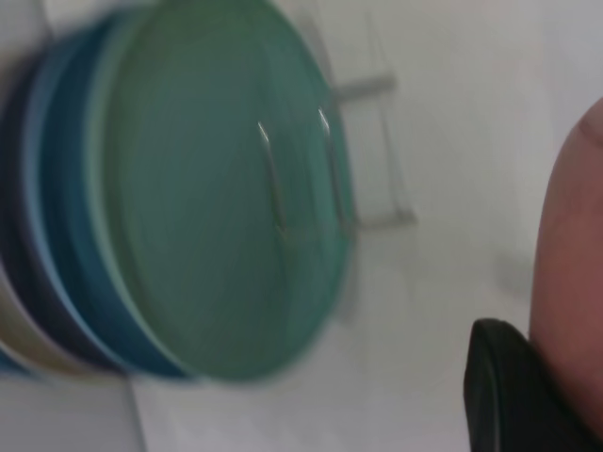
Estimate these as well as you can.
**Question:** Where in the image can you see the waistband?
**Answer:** waistband not found

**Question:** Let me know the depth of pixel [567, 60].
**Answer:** 32.3 centimetres

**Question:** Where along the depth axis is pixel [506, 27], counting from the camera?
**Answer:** 33.4 centimetres

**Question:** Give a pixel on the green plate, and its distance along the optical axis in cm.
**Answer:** [225, 188], 32.0 centimetres

